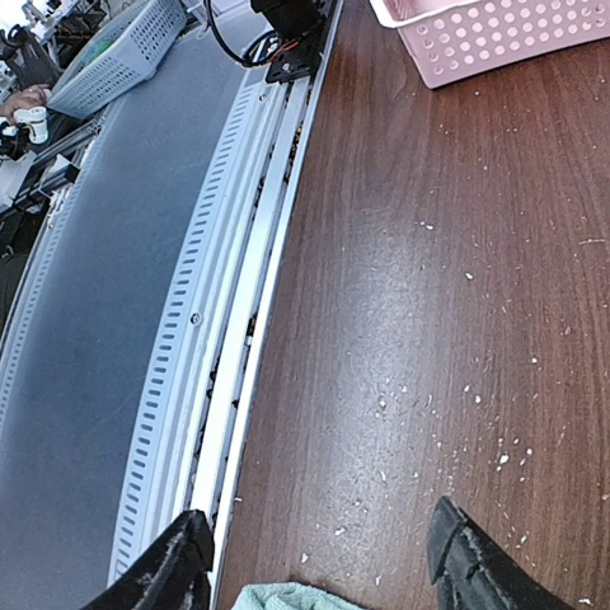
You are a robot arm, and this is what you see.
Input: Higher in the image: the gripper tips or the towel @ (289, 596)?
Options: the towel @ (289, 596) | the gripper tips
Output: the gripper tips
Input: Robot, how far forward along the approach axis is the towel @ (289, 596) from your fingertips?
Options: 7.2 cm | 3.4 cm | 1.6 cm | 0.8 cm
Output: 7.2 cm
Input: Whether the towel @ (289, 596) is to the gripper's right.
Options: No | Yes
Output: No
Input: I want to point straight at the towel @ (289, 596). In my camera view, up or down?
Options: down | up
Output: down
